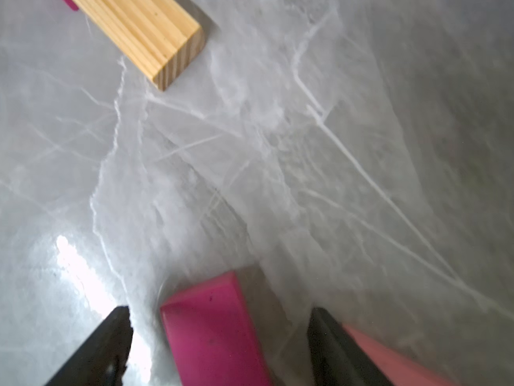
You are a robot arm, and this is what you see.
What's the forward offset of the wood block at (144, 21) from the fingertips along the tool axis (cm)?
6.1
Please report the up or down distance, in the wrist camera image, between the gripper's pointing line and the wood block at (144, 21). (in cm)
up 9.0
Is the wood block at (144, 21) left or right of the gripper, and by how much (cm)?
left 3.2
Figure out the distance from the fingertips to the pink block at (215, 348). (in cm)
0.8
